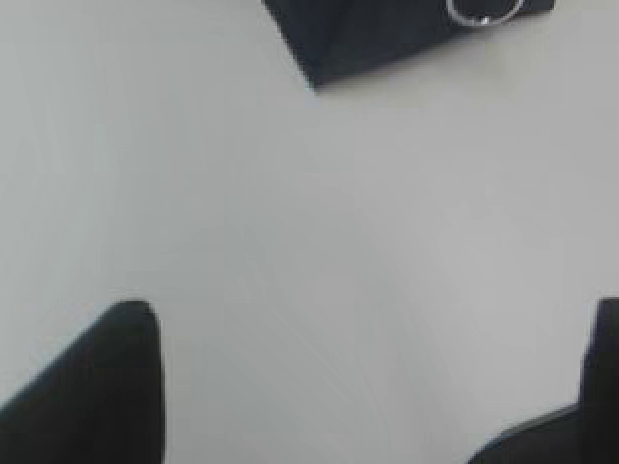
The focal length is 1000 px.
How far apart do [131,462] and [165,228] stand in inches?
11.42

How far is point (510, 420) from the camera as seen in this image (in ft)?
1.24

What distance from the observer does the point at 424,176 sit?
0.41 meters

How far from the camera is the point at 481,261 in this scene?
39.6 cm

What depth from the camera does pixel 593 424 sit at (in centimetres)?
11.6

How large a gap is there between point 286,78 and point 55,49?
0.10 m

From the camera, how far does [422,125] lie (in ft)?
1.35

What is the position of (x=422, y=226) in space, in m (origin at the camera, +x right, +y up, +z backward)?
(0.045, 0.002, -0.399)

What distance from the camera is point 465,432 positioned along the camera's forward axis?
37.6 centimetres

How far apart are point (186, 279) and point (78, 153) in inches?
2.71

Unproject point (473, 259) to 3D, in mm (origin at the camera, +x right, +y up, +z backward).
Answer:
(65, -11, -396)

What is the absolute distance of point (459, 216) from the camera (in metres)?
0.40

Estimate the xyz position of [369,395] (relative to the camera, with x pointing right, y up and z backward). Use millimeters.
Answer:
(22, -60, -380)

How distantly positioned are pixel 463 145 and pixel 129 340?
0.32 m

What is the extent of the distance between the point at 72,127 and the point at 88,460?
327 mm

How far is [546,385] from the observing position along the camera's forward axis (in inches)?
15.02

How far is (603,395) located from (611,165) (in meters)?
0.31

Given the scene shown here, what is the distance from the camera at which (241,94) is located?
41.5 centimetres
